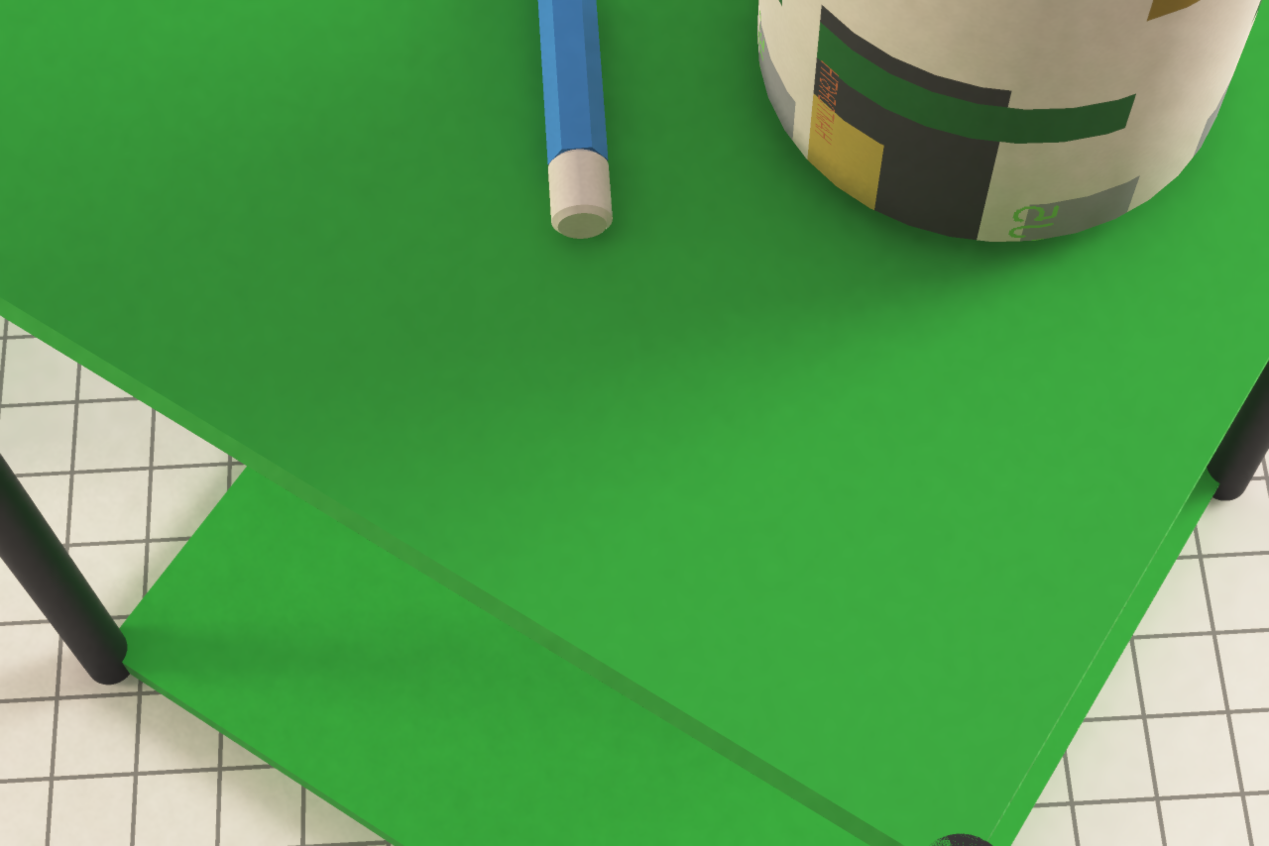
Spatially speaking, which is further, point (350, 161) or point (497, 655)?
point (497, 655)

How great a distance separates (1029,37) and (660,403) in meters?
0.086

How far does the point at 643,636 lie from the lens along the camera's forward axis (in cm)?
33.3

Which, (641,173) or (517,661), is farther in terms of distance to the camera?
(517,661)

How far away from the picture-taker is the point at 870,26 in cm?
31.8

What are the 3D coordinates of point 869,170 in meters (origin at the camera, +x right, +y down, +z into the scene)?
(0.038, -0.041, 0.349)

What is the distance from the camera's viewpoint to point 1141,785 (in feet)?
1.969

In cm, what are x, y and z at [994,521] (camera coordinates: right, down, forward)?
(5.6, 1.5, 34.0)

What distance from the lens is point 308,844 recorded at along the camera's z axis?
59.8 centimetres

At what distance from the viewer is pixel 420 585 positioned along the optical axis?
620 mm

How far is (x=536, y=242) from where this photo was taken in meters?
0.364

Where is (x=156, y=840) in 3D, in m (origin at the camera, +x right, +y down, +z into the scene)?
(-0.132, 0.115, 0.599)

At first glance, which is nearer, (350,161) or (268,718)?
(350,161)

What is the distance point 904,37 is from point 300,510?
1.161 feet

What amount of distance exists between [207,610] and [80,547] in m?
0.049

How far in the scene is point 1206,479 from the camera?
629 millimetres

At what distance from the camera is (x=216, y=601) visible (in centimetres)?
61.9

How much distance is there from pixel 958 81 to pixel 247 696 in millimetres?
351

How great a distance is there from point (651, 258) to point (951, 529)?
68mm

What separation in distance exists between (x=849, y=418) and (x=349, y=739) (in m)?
0.290

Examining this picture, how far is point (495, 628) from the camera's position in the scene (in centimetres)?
61.4
